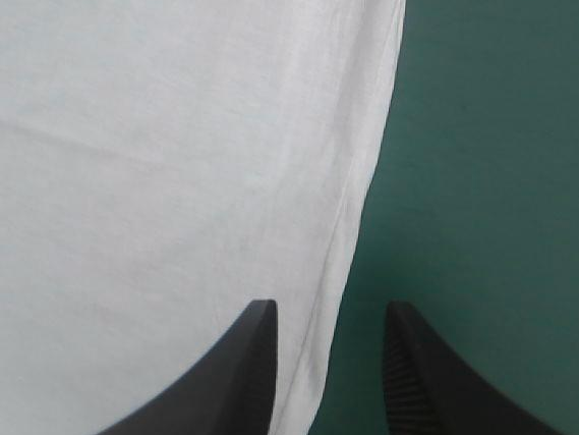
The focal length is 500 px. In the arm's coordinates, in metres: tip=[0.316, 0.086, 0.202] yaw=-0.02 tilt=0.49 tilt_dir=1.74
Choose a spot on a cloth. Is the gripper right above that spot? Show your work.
Cloth: at (190, 126)
Going straight down, the gripper lands at: (350, 302)
Gap right in the image ≈ -0.080 m
Gap up in the image ≈ 0.084 m
Image right, in the arm's axes = (cos(yaw), sin(yaw)) = (cos(-0.02), sin(-0.02)) = (1.000, -0.020)
Image up, in the arm's axes = (-sin(yaw), cos(yaw)) = (0.020, 1.000)
Move = gap right × image right + gap up × image up = -0.080 × (1.000, -0.020) + 0.084 × (0.020, 1.000) = (-0.078, 0.086) m
New position = tip + move = (0.316, 0.086) + (-0.078, 0.086) = (0.238, 0.172) m
Distance to move = √((-0.078)² + 0.086²) = 0.116 m
Lined up (within 0.02 m)? 0.116 ≥ 0.02, so no
